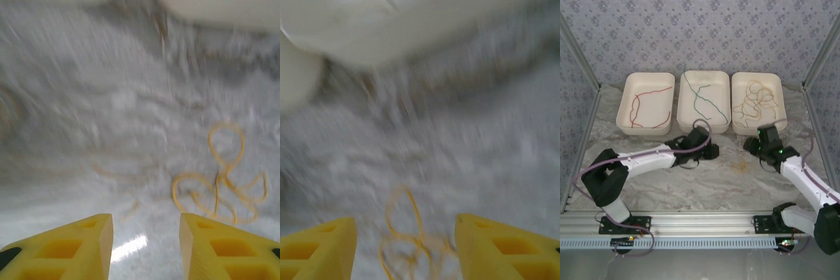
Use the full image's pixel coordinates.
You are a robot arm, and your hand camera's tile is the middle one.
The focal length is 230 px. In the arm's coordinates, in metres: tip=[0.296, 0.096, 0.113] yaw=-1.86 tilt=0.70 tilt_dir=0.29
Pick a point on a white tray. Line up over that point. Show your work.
White tray: at (407, 29)
Where the gripper would land: (457, 197)
Offset right in the picture ≈ -0.015 m
Offset up in the picture ≈ 0.119 m
Picture right, in the arm's axes = (cos(yaw), sin(yaw)) = (cos(-1.86), sin(-1.86)) = (-0.285, -0.958)
Picture up, in the arm's axes = (-sin(yaw), cos(yaw)) = (0.958, -0.285)
Move = offset right · picture right + offset up · picture up = -0.015 · (-0.285, -0.958) + 0.119 · (0.958, -0.285) = (0.118, -0.020) m
Goal = tip + move = (0.296, 0.096) + (0.118, -0.020) = (0.414, 0.076) m
Distance to move = √(0.118² + (-0.020)²) = 0.120 m
Lined up before the move (within 0.02 m)? 0.120 ≥ 0.02, so no
